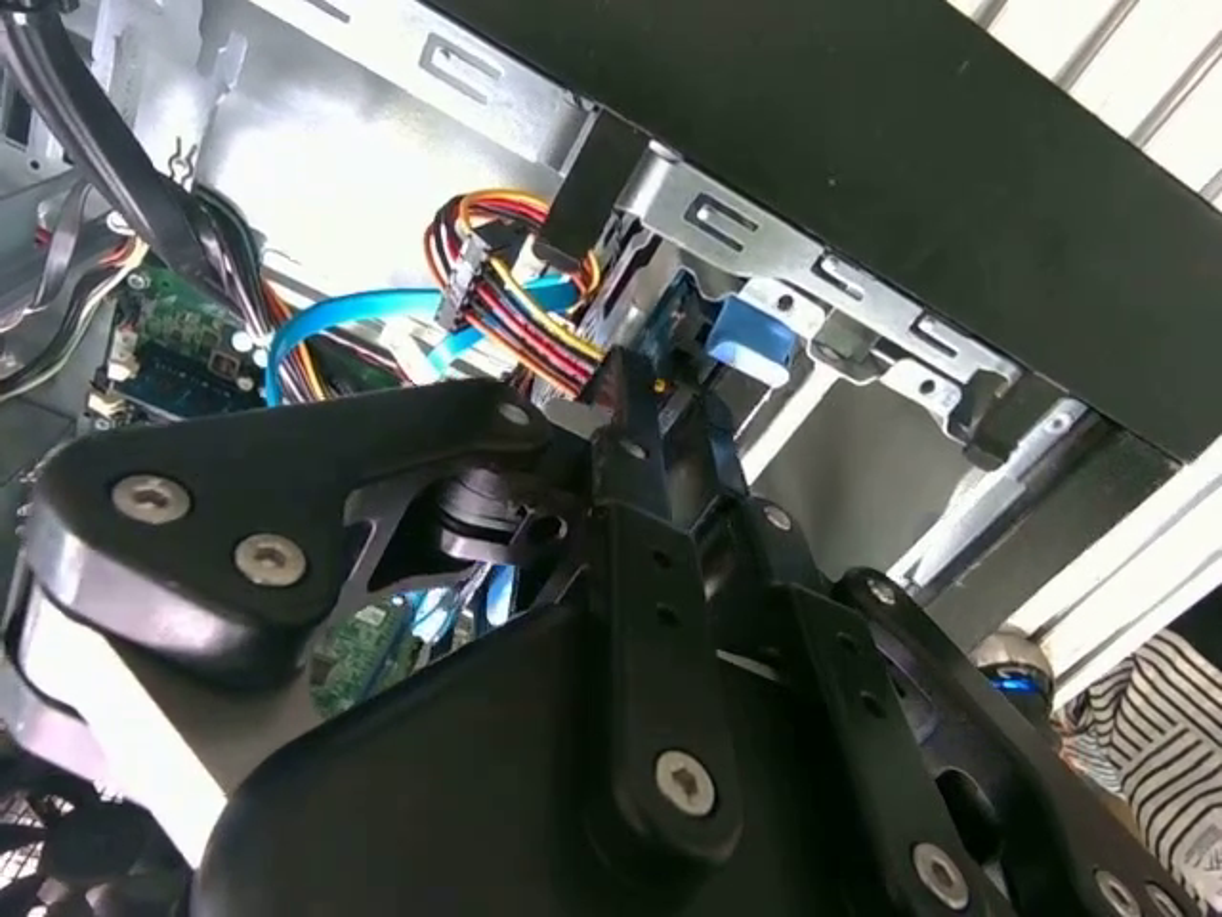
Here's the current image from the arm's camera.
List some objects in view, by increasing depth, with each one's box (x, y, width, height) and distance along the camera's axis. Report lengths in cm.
black cable bundle: [0, 0, 216, 287]; 14.6 cm
multicolored wire bundle: [424, 189, 179, 208]; 15.0 cm
blue flat cable: [265, 277, 314, 130]; 20.5 cm
black cable bundle: [25, 181, 67, 134]; 21.2 cm
multicolored wire bundle: [0, 239, 149, 164]; 27.2 cm
green circuit board: [137, 267, 102, 98]; 29.5 cm
green circuit board: [311, 604, 111, 112]; 39.5 cm
striped fabric: [1058, 632, 164, 281]; 67.4 cm

